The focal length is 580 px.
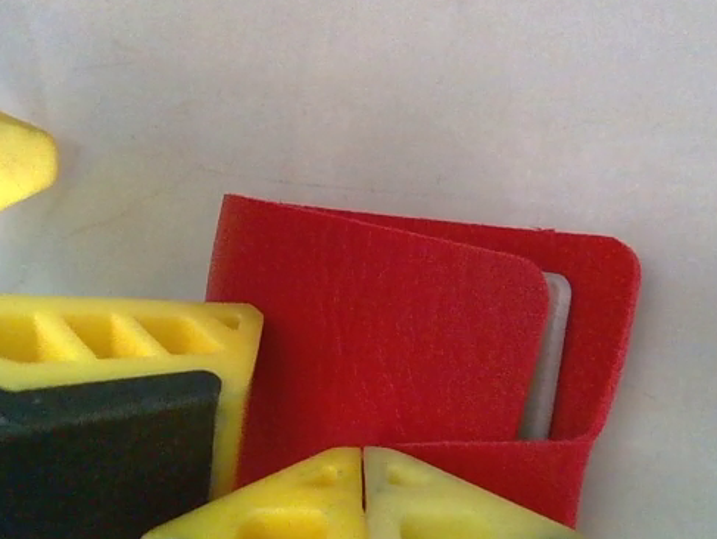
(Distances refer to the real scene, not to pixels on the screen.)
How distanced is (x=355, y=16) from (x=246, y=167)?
1.49 inches

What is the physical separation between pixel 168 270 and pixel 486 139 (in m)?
0.08

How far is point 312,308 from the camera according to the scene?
0.10 meters

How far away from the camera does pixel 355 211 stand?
110mm

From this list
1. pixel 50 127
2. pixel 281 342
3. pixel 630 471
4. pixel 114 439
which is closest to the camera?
pixel 114 439

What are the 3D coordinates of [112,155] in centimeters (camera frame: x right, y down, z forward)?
(-6.3, -2.9, 14.7)

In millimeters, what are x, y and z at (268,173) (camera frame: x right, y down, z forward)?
(-19, -20, 122)

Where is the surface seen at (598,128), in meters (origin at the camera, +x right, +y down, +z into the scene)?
(0.037, -0.022, 0.090)

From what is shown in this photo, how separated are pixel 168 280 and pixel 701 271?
0.11m

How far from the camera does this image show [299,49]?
0.392ft

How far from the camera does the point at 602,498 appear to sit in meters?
0.09

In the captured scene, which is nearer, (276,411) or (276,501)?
(276,501)

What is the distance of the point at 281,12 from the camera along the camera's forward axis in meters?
0.12

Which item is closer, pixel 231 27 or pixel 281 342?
pixel 281 342

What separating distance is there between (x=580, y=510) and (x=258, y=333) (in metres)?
0.06

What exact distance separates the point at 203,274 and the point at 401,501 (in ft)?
0.24

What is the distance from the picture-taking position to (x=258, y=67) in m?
0.12

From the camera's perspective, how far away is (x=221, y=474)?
0.261 ft

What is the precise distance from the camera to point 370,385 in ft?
0.32

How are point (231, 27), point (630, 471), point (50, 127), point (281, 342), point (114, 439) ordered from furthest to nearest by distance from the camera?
point (50, 127), point (231, 27), point (281, 342), point (630, 471), point (114, 439)

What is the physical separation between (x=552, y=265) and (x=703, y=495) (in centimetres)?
3.8

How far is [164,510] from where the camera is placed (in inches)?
2.92

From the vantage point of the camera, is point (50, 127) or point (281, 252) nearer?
point (281, 252)
